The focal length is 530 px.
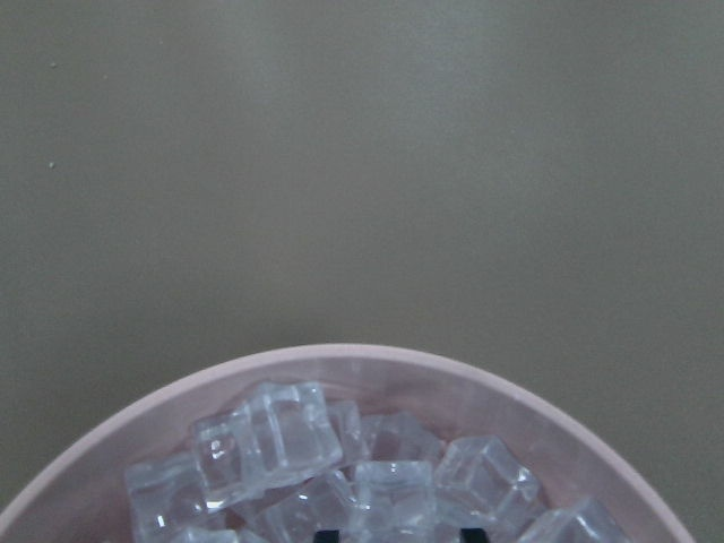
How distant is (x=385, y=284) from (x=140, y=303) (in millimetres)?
114

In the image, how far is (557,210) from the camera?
0.262 meters

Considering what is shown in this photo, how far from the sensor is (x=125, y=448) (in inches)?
8.38

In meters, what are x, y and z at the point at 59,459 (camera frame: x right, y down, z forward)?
(-0.123, 0.075, 0.213)

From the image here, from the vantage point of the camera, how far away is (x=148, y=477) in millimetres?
183

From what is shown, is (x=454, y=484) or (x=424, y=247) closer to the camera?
(x=454, y=484)

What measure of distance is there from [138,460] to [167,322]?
0.063 m

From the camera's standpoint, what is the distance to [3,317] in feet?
0.790

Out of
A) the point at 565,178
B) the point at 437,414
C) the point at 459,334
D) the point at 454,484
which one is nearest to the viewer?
the point at 454,484

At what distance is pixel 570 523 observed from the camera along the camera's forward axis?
0.166 meters

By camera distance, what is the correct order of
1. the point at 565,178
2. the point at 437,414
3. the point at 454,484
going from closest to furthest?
the point at 454,484
the point at 437,414
the point at 565,178

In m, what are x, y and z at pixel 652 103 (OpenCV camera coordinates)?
(0.154, -0.091, 0.280)

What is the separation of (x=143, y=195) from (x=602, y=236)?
0.227 metres

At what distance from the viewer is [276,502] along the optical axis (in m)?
0.171

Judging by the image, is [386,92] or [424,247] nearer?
[424,247]

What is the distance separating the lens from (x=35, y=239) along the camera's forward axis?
0.825 feet

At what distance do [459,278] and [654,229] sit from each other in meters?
0.102

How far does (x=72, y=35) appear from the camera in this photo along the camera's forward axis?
28.3cm

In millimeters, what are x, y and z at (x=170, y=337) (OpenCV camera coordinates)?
(-88, 29, 240)

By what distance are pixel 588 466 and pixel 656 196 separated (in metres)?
0.138

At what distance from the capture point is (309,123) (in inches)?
10.71

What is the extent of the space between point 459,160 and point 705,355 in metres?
0.148

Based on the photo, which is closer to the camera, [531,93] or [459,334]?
[459,334]
